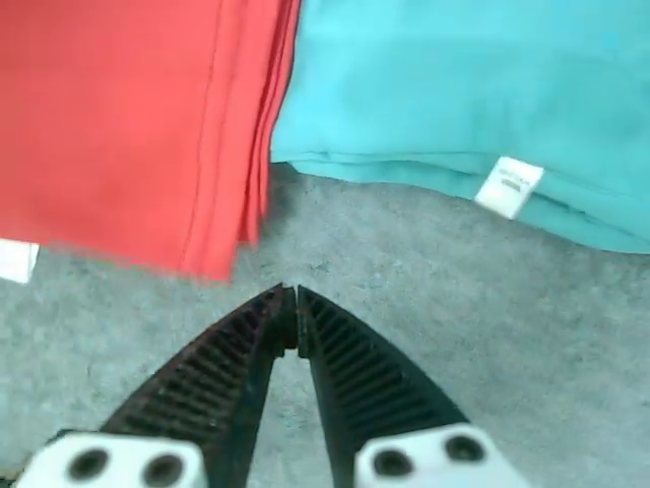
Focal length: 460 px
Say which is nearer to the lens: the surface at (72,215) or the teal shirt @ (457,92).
The teal shirt @ (457,92).
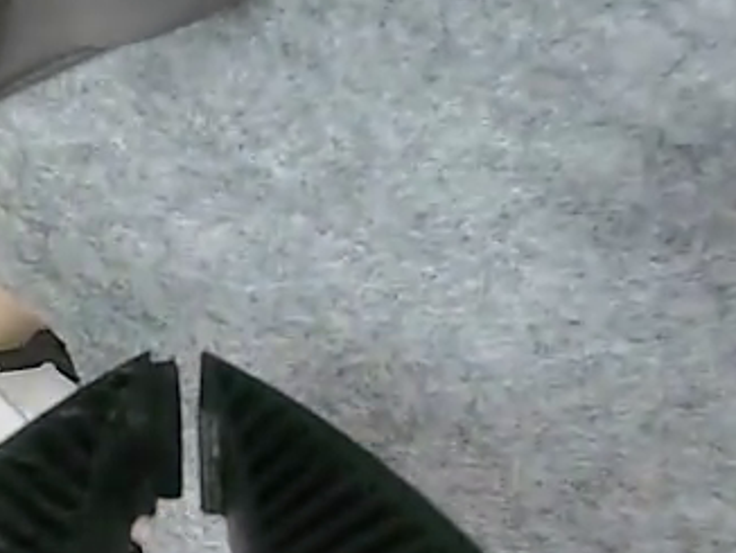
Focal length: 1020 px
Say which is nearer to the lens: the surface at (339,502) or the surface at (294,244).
The surface at (339,502).
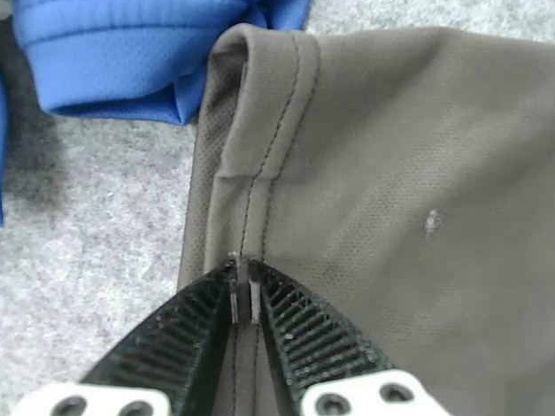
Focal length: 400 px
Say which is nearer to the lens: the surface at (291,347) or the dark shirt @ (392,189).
The surface at (291,347).
